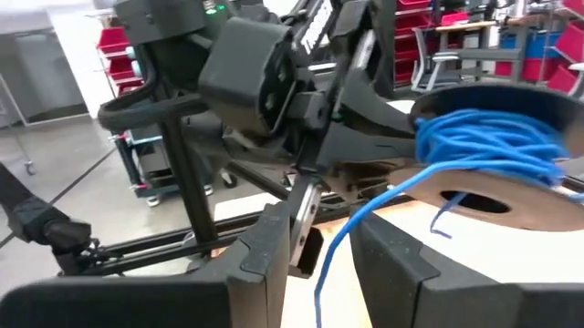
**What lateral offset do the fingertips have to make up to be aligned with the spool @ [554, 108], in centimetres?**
right: 7.1

